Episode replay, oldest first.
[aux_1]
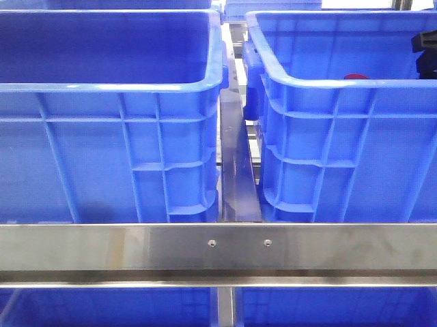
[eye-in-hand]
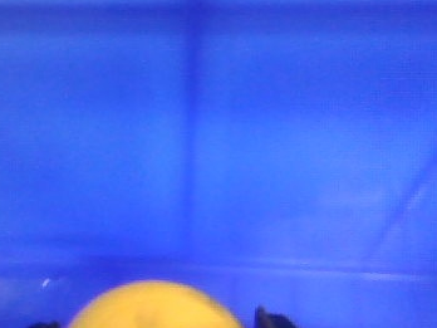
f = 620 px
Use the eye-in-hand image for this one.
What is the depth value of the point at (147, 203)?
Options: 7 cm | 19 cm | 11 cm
19 cm

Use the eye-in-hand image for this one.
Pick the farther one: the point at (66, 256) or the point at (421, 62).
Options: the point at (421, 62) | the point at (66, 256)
the point at (66, 256)

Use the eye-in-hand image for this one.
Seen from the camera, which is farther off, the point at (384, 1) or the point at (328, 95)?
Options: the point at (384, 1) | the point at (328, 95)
the point at (328, 95)

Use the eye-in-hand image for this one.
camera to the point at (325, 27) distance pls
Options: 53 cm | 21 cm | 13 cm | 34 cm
13 cm

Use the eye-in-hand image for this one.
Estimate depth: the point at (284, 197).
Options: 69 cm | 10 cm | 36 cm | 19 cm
19 cm

